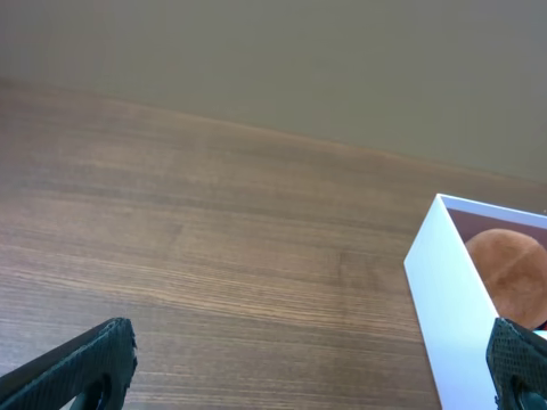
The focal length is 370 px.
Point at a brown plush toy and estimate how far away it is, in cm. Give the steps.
Position in the image: (513, 261)
Edge pixels: (496, 229), (542, 321)
Apparent span = √((542 - 496)² + (321 - 229)²) = 103 px
Real span ≈ 8.3 cm
Depth = focal length × real span / apparent span = 370 × 8.3 / 103 = 29.8 cm
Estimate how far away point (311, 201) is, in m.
0.463
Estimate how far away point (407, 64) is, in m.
0.567
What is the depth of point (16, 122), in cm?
46.2
